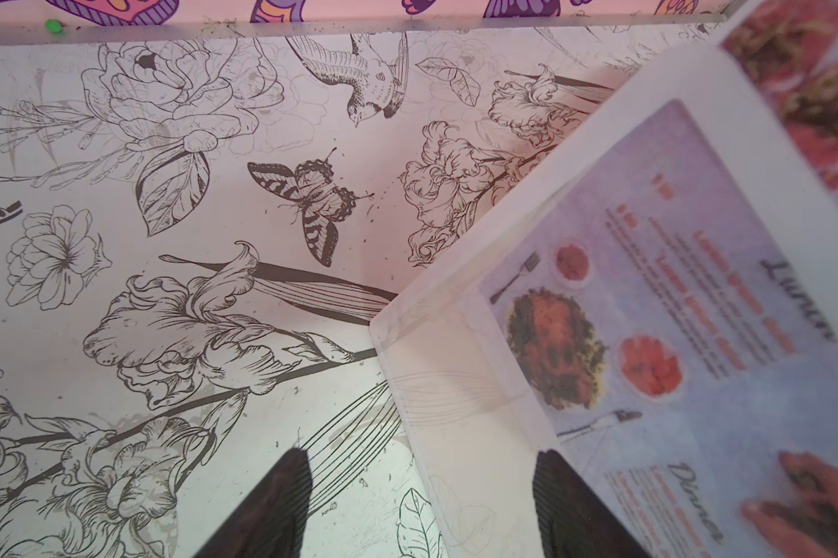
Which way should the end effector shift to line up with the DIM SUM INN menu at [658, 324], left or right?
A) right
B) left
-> A)
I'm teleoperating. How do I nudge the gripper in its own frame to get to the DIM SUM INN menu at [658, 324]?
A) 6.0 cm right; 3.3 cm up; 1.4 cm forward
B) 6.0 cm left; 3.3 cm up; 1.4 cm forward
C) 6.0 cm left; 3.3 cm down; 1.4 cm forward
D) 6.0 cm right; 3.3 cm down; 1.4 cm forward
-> A)
